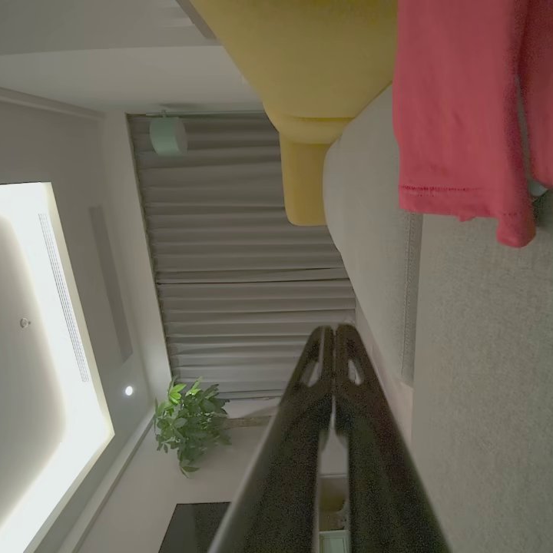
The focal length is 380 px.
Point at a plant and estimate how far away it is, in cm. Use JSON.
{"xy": [192, 413], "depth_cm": 350.4}
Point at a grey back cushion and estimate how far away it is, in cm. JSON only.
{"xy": [376, 231], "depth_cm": 70.0}
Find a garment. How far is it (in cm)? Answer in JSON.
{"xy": [478, 44], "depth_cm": 15.2}
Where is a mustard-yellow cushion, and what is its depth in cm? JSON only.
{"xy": [311, 47], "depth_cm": 57.9}
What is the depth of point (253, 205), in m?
3.67
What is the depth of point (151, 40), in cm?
153.9
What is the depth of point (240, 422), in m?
3.76
